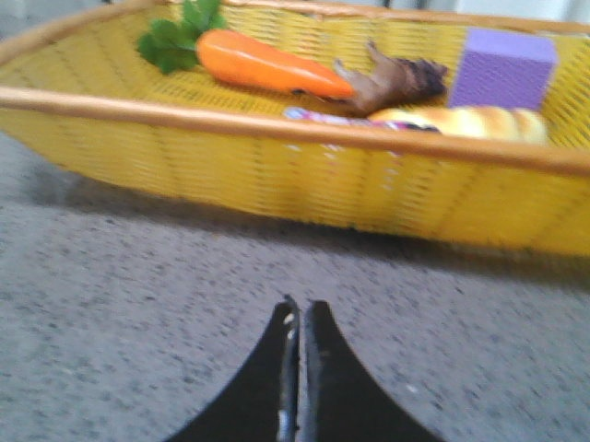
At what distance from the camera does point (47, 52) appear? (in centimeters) About 28.1 centimeters
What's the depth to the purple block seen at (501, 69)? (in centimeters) About 32.3 centimeters
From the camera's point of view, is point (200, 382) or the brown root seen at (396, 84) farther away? The brown root seen at (396, 84)
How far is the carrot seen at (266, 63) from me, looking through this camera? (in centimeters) About 35.9 centimeters
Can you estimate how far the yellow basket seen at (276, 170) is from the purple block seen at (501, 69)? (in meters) About 0.215 meters
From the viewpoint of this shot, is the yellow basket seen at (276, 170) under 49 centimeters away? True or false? True
